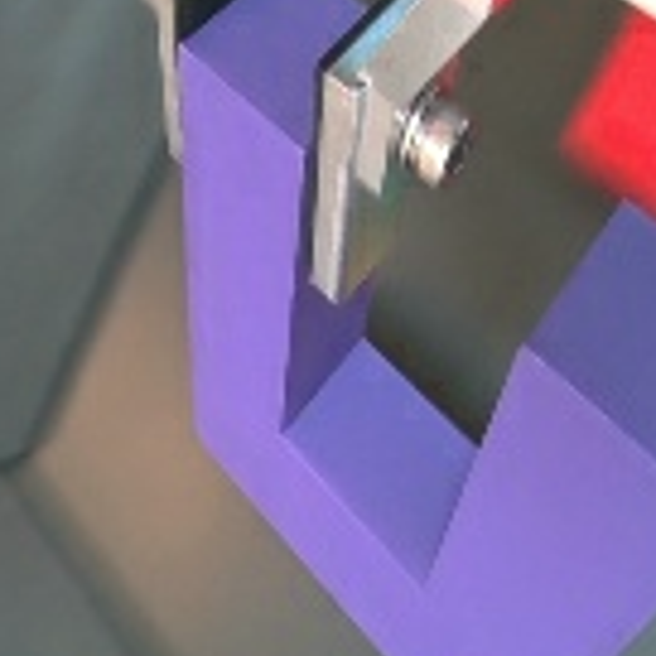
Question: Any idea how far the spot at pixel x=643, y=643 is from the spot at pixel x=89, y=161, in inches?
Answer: 15.0 inches

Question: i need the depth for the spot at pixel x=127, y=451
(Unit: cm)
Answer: 50.8 centimetres

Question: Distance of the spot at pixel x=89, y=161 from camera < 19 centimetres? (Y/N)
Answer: N

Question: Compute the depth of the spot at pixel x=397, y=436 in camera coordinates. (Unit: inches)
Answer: 7.0 inches

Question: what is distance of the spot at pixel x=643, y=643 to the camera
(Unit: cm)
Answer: 39.7 centimetres

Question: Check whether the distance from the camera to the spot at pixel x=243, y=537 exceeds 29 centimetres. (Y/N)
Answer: Y

